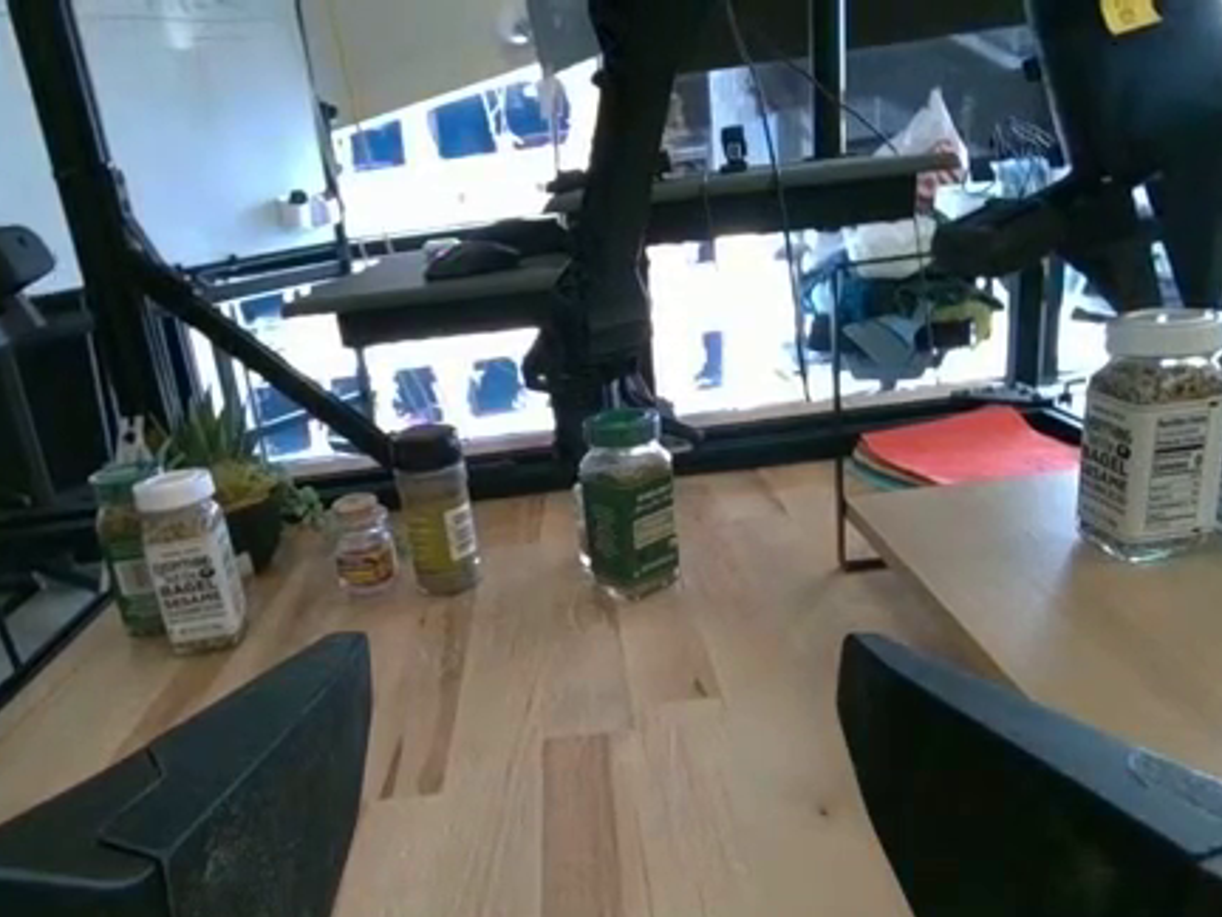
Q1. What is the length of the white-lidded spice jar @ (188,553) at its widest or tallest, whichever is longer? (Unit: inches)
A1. 4.4 in

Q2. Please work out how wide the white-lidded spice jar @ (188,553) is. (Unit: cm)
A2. 4.9 cm

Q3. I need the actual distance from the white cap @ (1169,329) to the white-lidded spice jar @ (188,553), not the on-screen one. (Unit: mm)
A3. 512 mm

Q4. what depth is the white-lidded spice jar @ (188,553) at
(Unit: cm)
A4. 54.9 cm

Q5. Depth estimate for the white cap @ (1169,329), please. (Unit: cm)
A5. 38.5 cm

